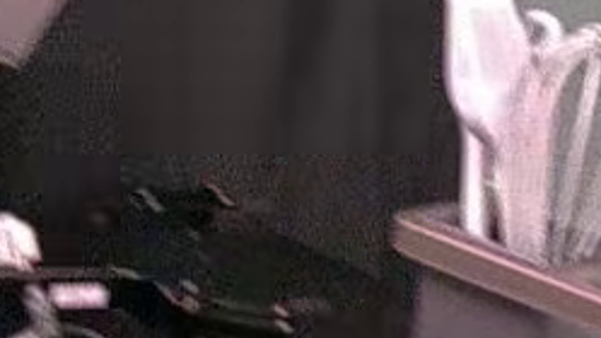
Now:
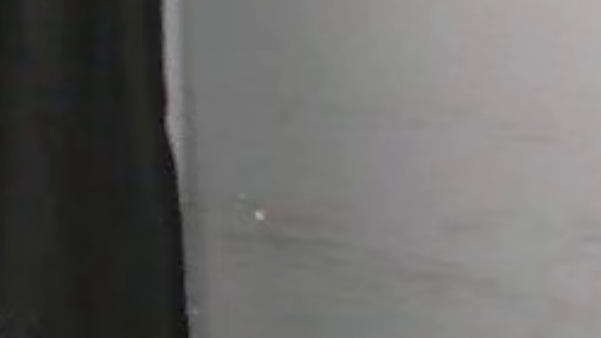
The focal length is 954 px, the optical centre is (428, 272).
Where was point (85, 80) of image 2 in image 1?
out of view
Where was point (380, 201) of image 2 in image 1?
out of view
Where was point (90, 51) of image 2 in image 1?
out of view
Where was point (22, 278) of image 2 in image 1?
[338, 78]
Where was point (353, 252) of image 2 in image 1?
out of view
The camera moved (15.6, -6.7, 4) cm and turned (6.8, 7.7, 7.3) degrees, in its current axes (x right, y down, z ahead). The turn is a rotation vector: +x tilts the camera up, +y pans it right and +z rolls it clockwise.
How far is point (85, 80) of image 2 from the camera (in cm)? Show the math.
Match in image 1: out of view, so can't triangulate
Depth by eye ≈ 90.2 cm
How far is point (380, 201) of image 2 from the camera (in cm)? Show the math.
Match in image 1: out of view, so can't triangulate
Depth by eye ≈ 86.4 cm
